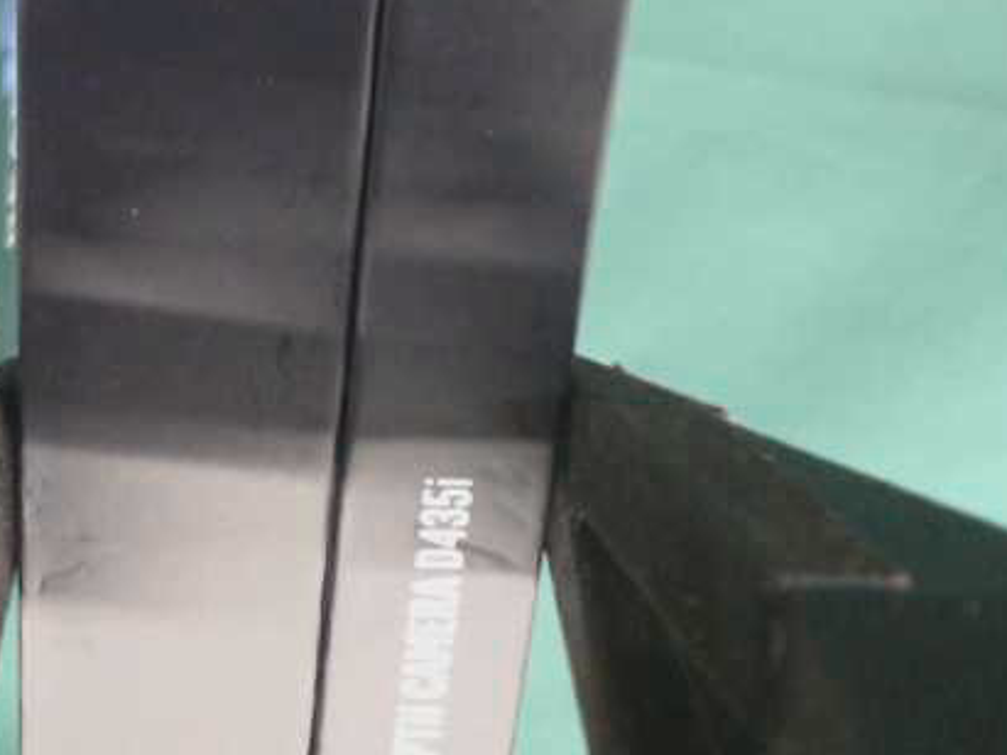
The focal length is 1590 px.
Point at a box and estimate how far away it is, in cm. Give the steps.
Pixel: (322, 349)
Opposite edges: (23, 305), (579, 305)
Apparent size = 579 - 23 = 556 px
Physical size ~ 4.9 cm
Distance from the camera = focal length * physical size / apparent size = 1590 * 4.9 / 556 = 14.0 cm
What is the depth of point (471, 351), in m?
0.14
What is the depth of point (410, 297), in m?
0.14
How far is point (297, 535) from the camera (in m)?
0.15
